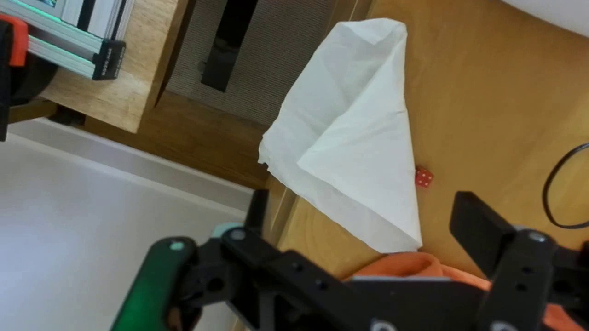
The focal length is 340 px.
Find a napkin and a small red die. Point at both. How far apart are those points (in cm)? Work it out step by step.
Napkin: pixel (359, 142), depth: about 31.6 cm
Small red die: pixel (424, 177), depth: about 33.5 cm
Difference across the image: about 7.6 cm
Depth difference = 33.5 - 31.6 = 1.9 cm
Total distance = sqrt(difference across the image^2 + depth difference^2) = sqrt(7.6^2 + 1.9^2) = 7.8 cm
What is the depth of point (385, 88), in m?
0.29
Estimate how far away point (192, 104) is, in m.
1.06
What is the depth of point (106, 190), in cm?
88.6
